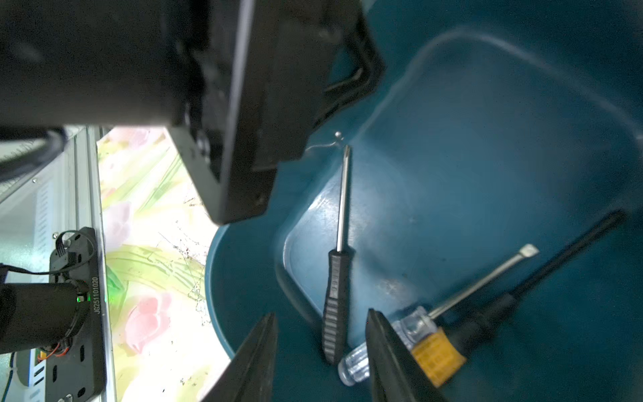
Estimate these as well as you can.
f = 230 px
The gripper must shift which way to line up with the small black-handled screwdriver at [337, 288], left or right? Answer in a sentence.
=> In the photo, the small black-handled screwdriver at [337, 288] is found to the right of the gripper.
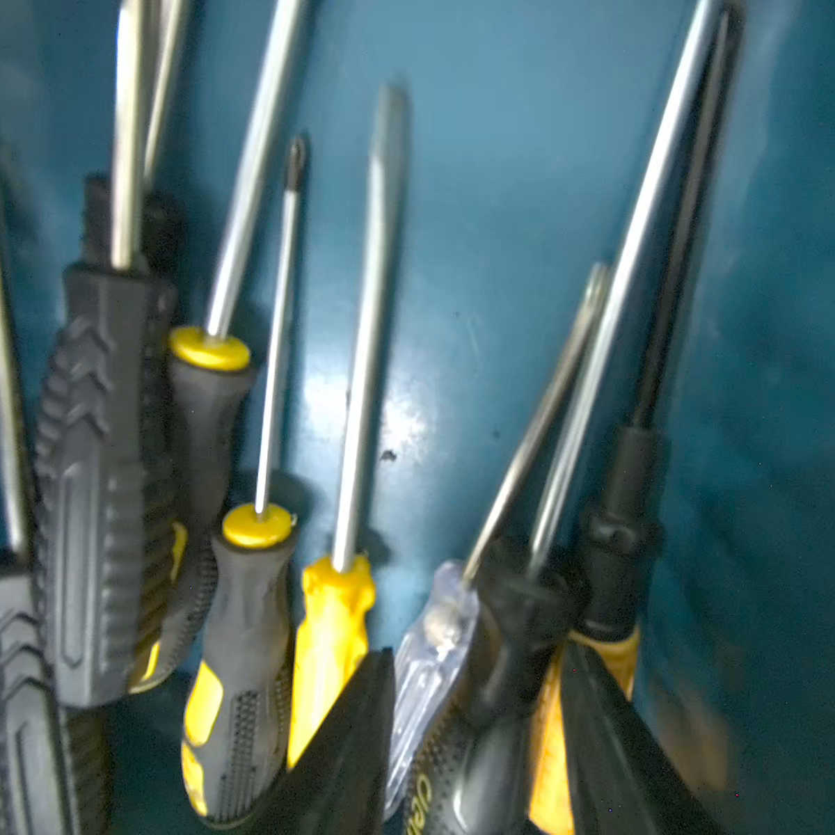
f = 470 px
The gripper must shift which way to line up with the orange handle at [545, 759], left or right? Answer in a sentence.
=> In the photo, the orange handle at [545, 759] is found to the right of the gripper.
